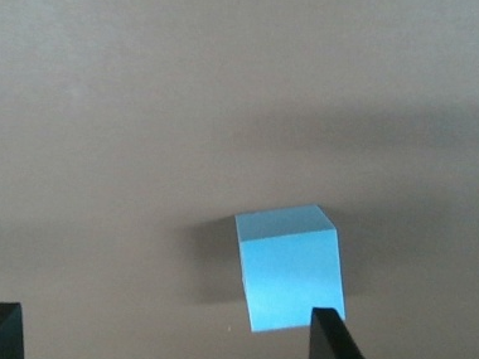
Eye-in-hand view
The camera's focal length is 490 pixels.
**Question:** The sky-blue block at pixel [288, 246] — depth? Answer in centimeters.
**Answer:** I'd estimate 30.5 centimeters.

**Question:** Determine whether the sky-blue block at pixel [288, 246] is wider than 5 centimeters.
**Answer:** Yes.

